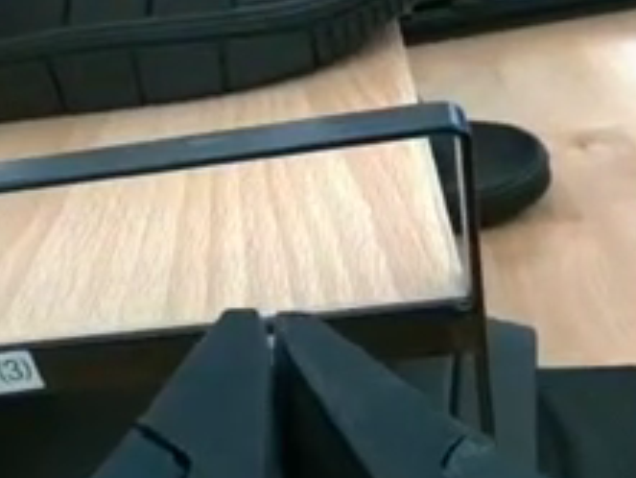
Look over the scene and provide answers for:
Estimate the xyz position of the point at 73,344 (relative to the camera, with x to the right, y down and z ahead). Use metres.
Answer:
(-0.046, 0.020, 0.172)

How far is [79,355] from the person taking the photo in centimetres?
17.3

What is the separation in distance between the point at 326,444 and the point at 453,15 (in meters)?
0.713

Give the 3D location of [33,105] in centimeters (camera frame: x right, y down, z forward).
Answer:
(-8.6, -4.0, 27.2)

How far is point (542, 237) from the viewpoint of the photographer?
1.551ft

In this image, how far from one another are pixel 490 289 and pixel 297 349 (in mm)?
354

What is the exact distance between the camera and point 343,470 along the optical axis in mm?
79

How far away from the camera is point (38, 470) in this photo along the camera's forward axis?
1.082 feet

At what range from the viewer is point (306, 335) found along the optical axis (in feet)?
0.325

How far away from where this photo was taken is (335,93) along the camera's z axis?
263mm

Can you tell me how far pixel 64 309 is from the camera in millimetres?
181

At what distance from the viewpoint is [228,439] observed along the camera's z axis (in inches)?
2.92

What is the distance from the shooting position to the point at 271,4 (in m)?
0.262

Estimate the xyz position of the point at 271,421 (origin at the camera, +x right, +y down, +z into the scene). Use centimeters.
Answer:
(-0.4, 1.6, 8.4)

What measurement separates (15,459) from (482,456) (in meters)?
0.294
